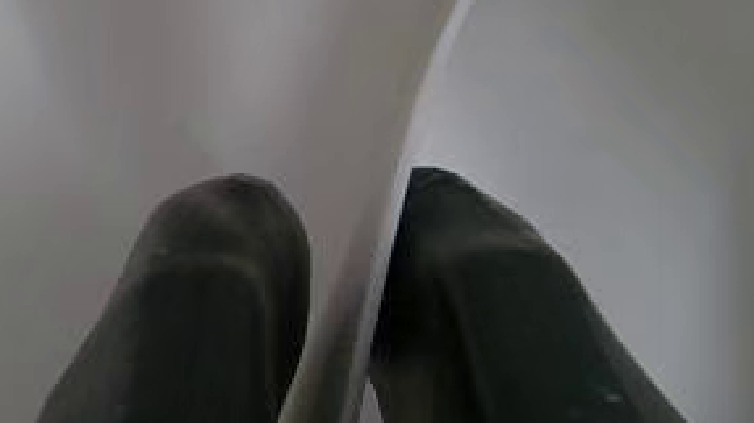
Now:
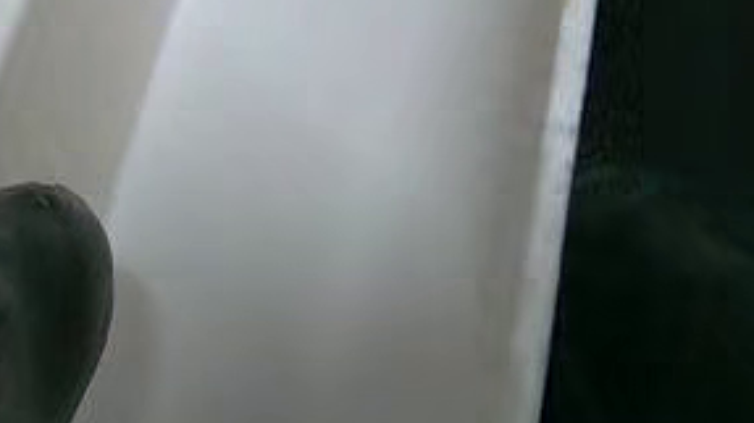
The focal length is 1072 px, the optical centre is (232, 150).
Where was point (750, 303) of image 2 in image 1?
on the gripper
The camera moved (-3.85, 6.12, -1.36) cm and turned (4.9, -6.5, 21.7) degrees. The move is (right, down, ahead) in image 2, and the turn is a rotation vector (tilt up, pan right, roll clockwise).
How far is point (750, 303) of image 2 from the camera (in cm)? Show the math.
Same point in image 1: it moves with the camera, so can't triangulate
Depth by eye ≈ 7.0 cm
